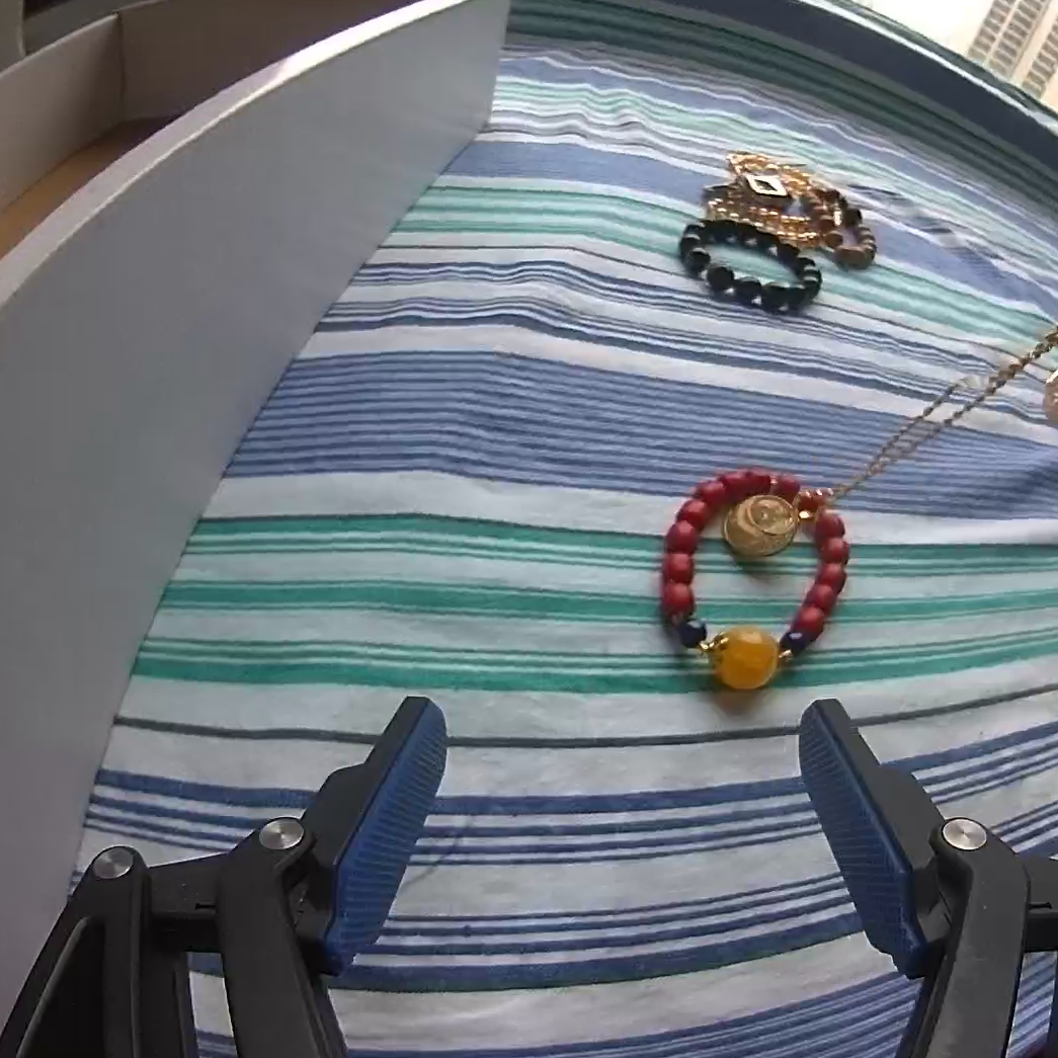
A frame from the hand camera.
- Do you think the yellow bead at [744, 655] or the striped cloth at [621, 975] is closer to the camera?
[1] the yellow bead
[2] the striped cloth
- 2
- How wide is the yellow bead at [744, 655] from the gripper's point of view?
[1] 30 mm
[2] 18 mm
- 2
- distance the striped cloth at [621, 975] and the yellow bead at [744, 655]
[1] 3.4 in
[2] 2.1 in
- 1
